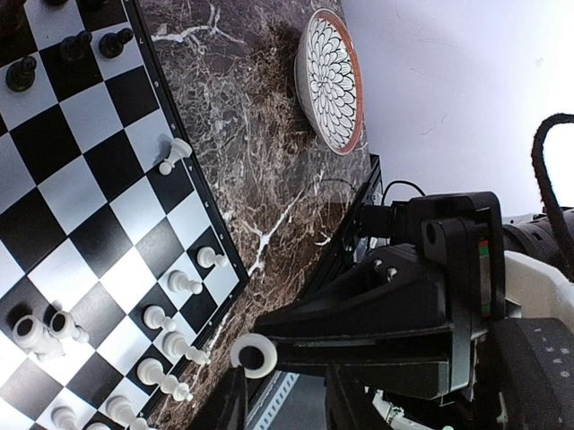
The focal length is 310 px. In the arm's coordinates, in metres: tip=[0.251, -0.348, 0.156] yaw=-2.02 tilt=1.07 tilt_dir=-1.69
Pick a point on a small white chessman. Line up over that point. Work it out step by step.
Small white chessman: pixel (150, 369)
Where the gripper would land: (101, 298)
Error right in the image ≈ 0.019 m
Error up in the image ≈ -0.056 m
Image right, in the arm's axes = (cos(yaw), sin(yaw)) = (cos(-2.02), sin(-2.02)) = (-0.434, -0.901)
Image up, in the arm's axes = (-sin(yaw), cos(yaw)) = (0.901, -0.434)
Move = error right × image right + error up × image up = 0.019 × (-0.434, -0.901) + (-0.056) × (0.901, -0.434) = (-0.059, 0.007) m
Goal = tip + move = (0.251, -0.348) + (-0.059, 0.007) = (0.192, -0.341) m
Distance to move = √((-0.059)² + 0.007²) = 0.059 m
Lined up before moving (within 0.02 m)? 0.059 ≥ 0.02, so no
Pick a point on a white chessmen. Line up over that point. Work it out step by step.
White chessmen: pixel (180, 151)
Where the gripper would land: (101, 298)
Error right in the image ≈ 0.060 m
Error up in the image ≈ 0.085 m
Image right, in the arm's axes = (cos(yaw), sin(yaw)) = (cos(-2.02), sin(-2.02)) = (-0.434, -0.901)
Image up, in the arm's axes = (-sin(yaw), cos(yaw)) = (0.901, -0.434)
Move = error right × image right + error up × image up = 0.060 × (-0.434, -0.901) + 0.085 × (0.901, -0.434) = (0.051, -0.091) m
Goal = tip + move = (0.251, -0.348) + (0.051, -0.091) = (0.302, -0.439) m
Distance to move = √(0.051² + (-0.091)²) = 0.104 m
Lined up before moving (within 0.02 m)? 0.104 ≥ 0.02, so no
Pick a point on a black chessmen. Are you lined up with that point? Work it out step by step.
Black chessmen: pixel (112, 42)
Where the gripper would land: (101, 298)
Error right in the image ≈ 0.007 m
Error up in the image ≈ 0.148 m
Image right, in the arm's axes = (cos(yaw), sin(yaw)) = (cos(-2.02), sin(-2.02)) = (-0.434, -0.901)
Image up, in the arm's axes = (-sin(yaw), cos(yaw)) = (0.901, -0.434)
Move = error right × image right + error up × image up = 0.007 × (-0.434, -0.901) + 0.148 × (0.901, -0.434) = (0.130, -0.071) m
Goal = tip + move = (0.251, -0.348) + (0.130, -0.071) = (0.381, -0.419) m
Distance to move = √(0.130² + (-0.071)²) = 0.148 m
Lined up (within 0.02 m)? 0.148 ≥ 0.02, so no
